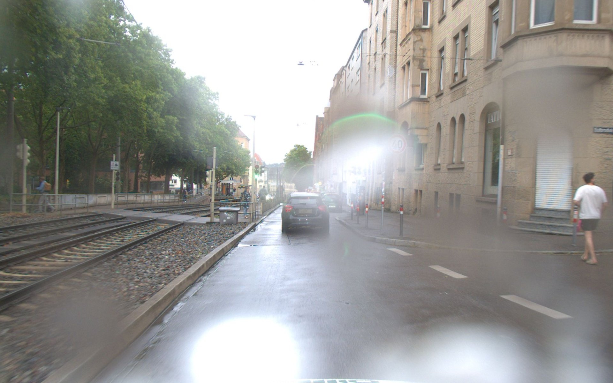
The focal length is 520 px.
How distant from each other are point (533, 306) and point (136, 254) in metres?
9.46

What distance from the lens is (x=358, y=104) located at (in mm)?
55882

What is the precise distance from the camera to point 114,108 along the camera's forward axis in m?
43.0

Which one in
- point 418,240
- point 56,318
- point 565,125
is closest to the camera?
point 56,318

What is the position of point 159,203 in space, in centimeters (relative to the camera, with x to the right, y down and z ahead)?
(-1255, 118, 4247)

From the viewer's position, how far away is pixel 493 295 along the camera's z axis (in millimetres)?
7723

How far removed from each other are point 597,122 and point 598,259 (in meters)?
5.56

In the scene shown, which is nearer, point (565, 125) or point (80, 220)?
point (565, 125)

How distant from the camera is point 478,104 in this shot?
63.2ft

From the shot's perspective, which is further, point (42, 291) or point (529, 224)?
point (529, 224)

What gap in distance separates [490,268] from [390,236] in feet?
17.6

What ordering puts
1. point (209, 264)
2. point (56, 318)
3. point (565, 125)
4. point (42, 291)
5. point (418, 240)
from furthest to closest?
point (565, 125)
point (418, 240)
point (209, 264)
point (42, 291)
point (56, 318)

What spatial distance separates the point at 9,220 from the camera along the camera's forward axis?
20556mm

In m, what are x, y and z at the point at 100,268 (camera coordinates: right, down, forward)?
(-4.32, 1.58, 10.57)

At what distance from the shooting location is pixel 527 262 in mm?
10879

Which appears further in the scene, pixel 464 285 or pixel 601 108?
pixel 601 108

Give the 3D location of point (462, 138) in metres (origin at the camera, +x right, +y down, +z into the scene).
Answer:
(6.27, -1.97, 21.48)

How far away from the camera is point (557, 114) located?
14.8 m

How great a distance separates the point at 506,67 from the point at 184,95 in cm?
4540

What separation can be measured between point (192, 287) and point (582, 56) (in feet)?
38.1

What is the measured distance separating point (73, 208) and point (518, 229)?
2465cm

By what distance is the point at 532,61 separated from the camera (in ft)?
46.4

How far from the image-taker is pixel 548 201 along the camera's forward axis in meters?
15.3
